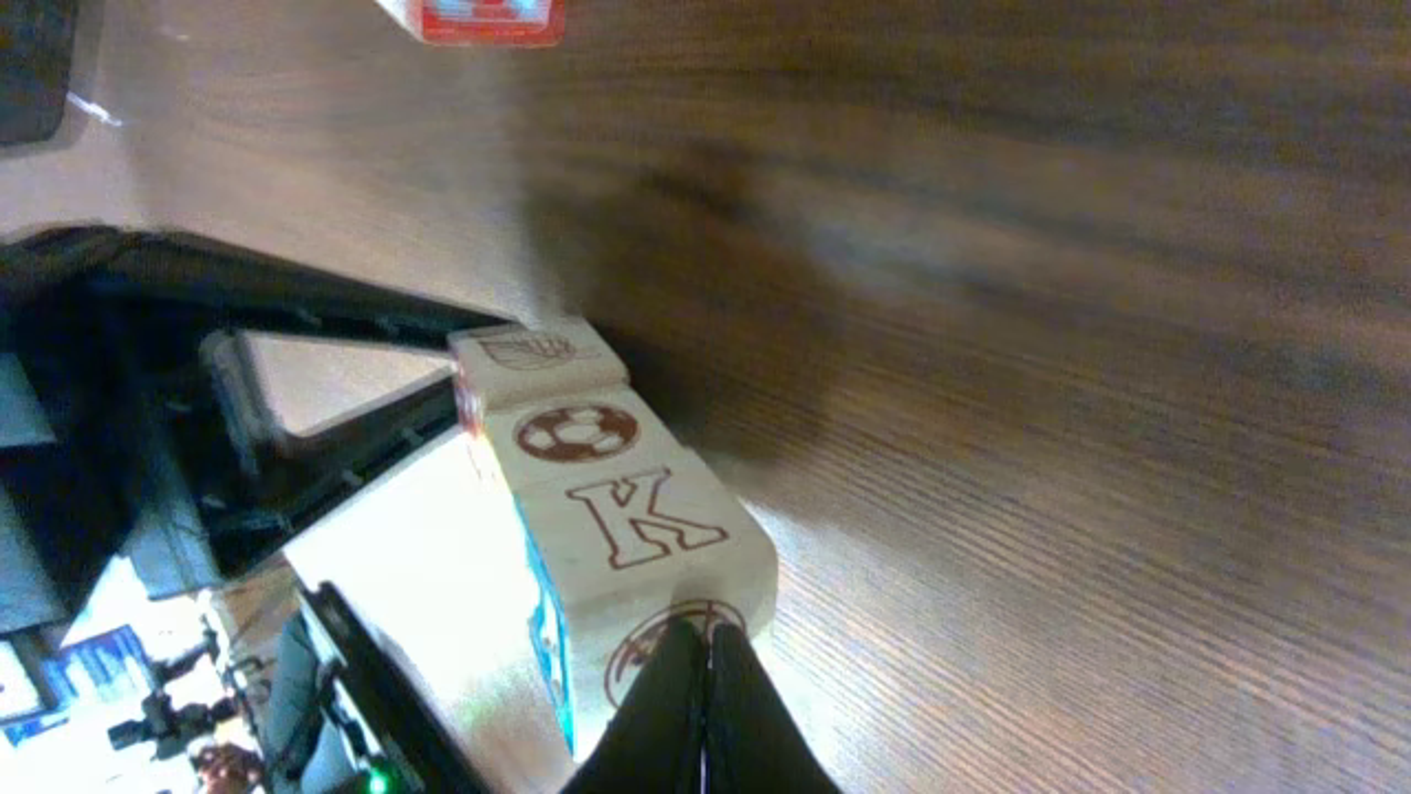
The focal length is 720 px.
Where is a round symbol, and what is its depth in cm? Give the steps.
Location: (576, 433)
Endpoints: (516, 442), (637, 427)
Size in pixels = sqrt((637 - 516)^2 + (442 - 427)^2) = 122 px
Actual size ≈ 2.1 cm
Depth = focal length * actual size / size in pixels = 720 * 2.1 / 122 = 12.4 cm
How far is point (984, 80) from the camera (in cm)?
8.8
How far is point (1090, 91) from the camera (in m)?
0.080
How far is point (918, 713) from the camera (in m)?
0.125
